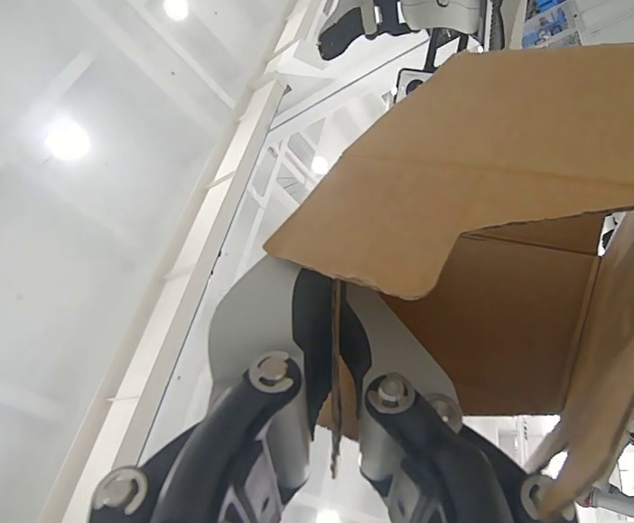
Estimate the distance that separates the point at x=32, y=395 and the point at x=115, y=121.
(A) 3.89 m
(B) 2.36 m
(A)
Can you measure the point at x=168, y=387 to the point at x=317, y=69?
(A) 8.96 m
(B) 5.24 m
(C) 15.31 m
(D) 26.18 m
(B)
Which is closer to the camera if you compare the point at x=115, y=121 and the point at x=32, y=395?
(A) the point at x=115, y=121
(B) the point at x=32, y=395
(B)
